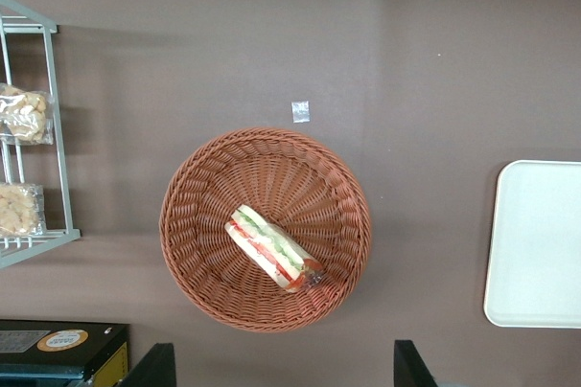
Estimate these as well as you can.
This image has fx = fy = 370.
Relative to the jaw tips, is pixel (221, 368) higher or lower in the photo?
Lower.

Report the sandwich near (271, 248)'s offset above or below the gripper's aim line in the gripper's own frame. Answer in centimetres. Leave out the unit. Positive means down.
5.0

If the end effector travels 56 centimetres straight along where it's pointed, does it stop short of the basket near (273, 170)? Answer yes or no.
No.

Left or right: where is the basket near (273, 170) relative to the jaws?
left

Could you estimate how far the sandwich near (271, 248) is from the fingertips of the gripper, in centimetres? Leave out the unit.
32.4

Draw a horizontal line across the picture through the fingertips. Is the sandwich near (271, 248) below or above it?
Above.

